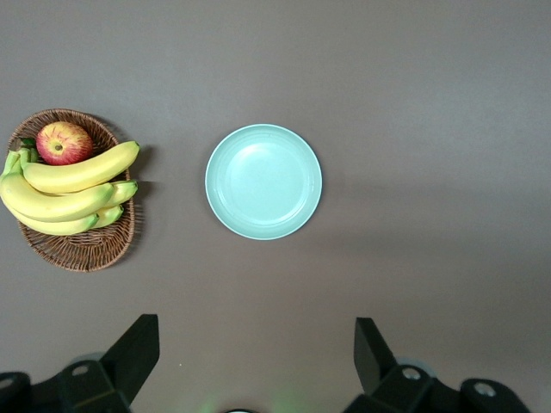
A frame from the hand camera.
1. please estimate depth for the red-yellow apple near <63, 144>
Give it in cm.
~50.5 cm
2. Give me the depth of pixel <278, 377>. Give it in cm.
~67.1 cm
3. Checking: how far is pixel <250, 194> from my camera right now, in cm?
~59.1 cm
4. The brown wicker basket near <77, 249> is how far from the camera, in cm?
~60.2 cm
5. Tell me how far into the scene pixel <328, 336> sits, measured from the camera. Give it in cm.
~65.3 cm
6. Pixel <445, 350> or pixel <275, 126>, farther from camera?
pixel <445, 350>
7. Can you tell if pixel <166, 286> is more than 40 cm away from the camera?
yes
